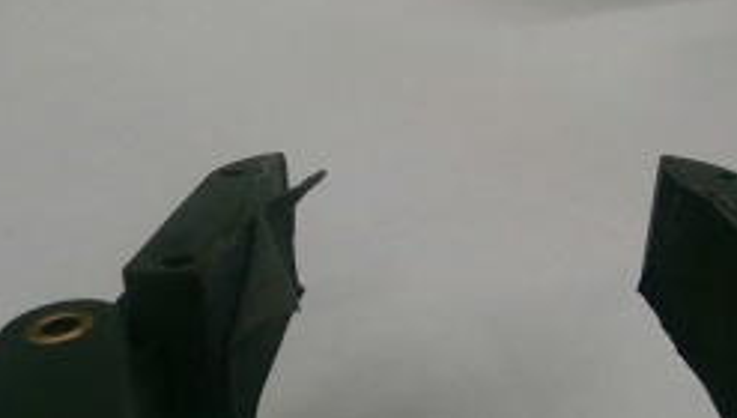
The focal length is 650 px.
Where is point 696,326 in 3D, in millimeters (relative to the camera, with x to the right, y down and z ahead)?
(49, 18, 92)

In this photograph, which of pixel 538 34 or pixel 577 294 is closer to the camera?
pixel 577 294

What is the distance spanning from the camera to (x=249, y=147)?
0.197 m

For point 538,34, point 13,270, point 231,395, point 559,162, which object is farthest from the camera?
point 538,34

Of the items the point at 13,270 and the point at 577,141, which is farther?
the point at 577,141

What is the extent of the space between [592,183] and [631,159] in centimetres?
1.9

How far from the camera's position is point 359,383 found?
0.145m

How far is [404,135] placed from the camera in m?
0.203

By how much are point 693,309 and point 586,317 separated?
0.068 meters

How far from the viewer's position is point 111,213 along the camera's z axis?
17.7 centimetres

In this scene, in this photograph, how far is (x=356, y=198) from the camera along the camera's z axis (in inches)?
7.24

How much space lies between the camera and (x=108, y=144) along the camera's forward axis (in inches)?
7.65

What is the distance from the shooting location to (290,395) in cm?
14.2

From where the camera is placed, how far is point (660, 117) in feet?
0.712

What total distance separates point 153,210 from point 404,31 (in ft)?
0.382

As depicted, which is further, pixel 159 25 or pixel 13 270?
pixel 159 25

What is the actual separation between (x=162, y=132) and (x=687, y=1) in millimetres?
223

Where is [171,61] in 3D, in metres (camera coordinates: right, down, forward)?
(-0.064, -0.048, 0.223)

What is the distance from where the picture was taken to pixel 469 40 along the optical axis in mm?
242

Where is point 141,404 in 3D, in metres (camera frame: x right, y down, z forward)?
(-0.024, 0.021, 0.072)

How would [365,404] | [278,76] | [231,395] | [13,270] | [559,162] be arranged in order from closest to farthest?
[231,395] < [365,404] < [13,270] < [559,162] < [278,76]

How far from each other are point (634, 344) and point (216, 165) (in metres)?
0.124

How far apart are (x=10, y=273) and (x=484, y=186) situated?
0.406 ft
